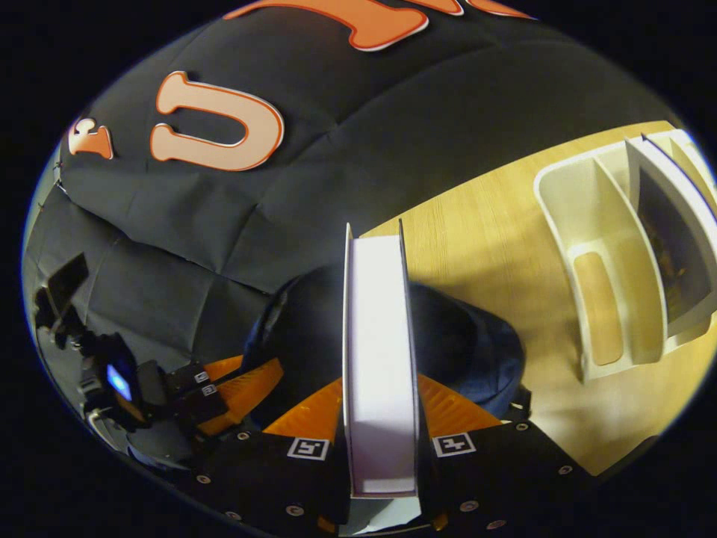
Along the camera's optical axis, how much farther is the spot at (514, 155) than the spot at (399, 108)? Use millimetres.

About 80mm

Along the camera's optical axis, how much farther is the spot at (223, 273) than the spot at (354, 152)? Use millimetres.

About 281mm

Along the camera's optical axis, how much farther is the spot at (497, 239) than the spot at (524, 409)? Use millimetres.

About 186mm

depth of the spot at (555, 213)
Use millimetres.

About 211mm

